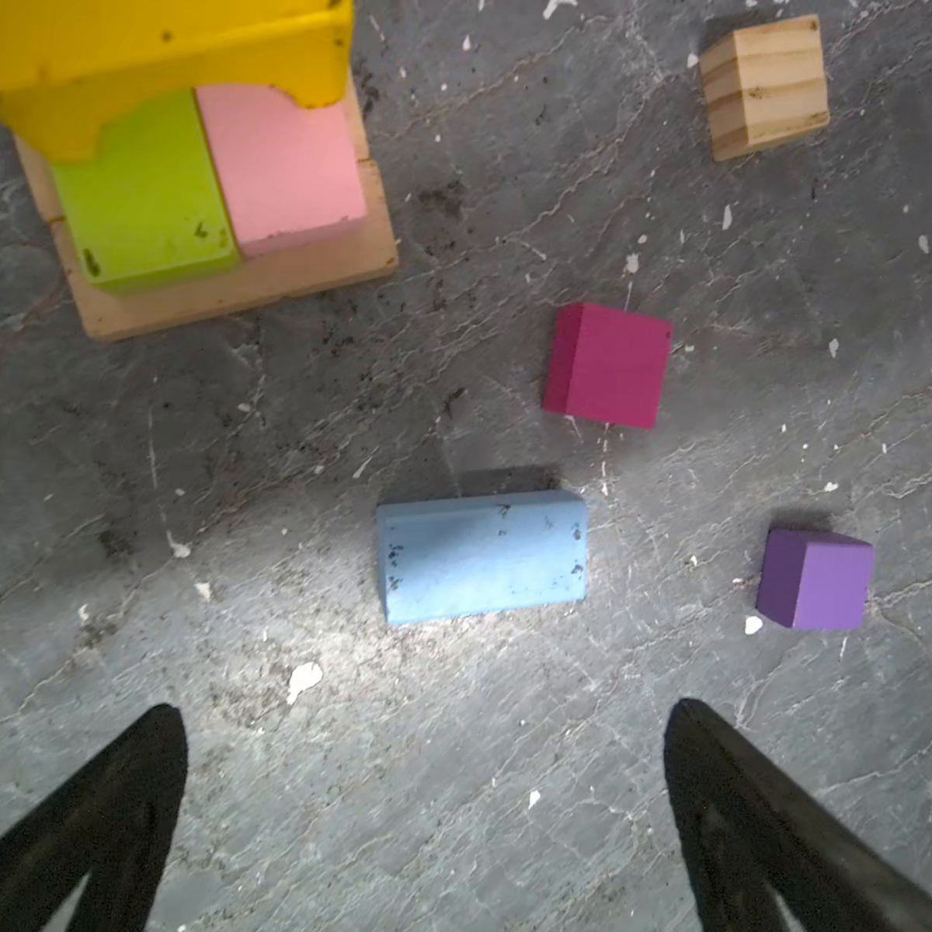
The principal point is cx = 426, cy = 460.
(1) Give the 3D coordinates of the tower relative to the camera origin, in m, with the axis convention x right, y down, z forward.
Solution: [-0.047, -0.046, 0.107]
